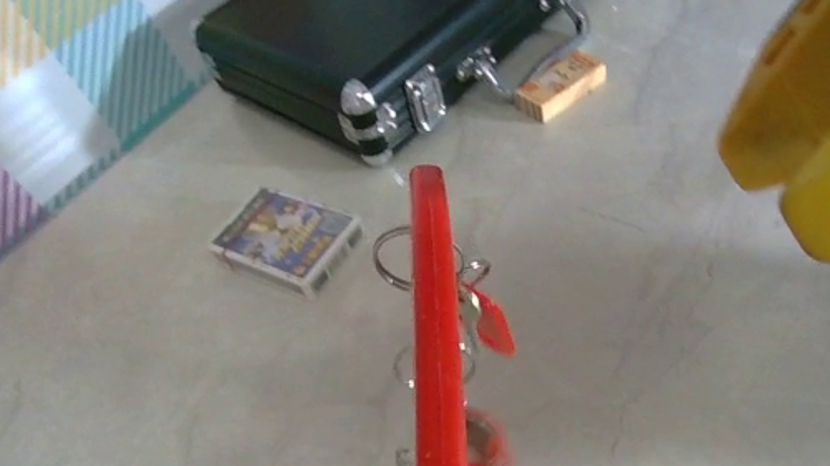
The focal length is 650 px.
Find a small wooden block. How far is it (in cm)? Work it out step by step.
Pixel: (545, 97)
Endpoints: (521, 111), (602, 61)
Apparent span = √((602 − 521)² + (111 − 61)²) = 95 px
Real span ≈ 6.5 cm
Depth = focal length × real span ÷ apparent span = 650 × 6.5 ÷ 95 = 44.5 cm
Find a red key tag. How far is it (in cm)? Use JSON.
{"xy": [494, 330], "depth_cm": 35.0}
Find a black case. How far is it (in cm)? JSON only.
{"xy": [366, 35], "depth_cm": 43.3}
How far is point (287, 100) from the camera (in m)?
0.465
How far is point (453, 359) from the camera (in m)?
0.079
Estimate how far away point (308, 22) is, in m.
0.458
